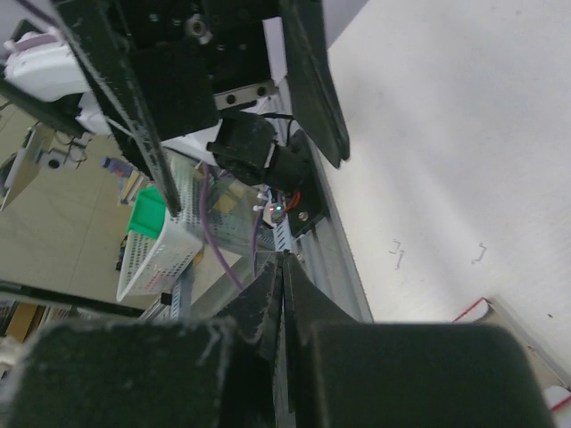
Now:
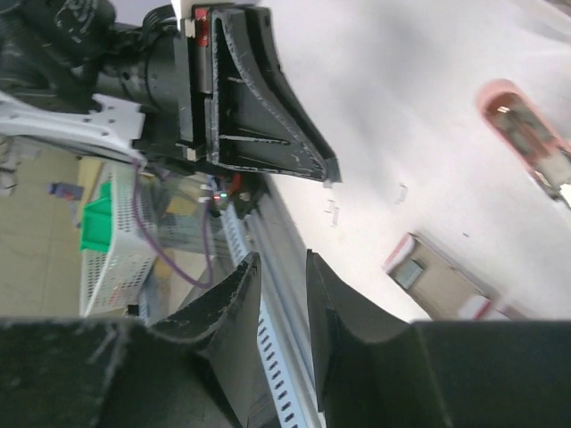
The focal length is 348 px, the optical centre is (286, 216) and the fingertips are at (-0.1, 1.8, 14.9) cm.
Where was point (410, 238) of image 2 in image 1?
[483, 303]
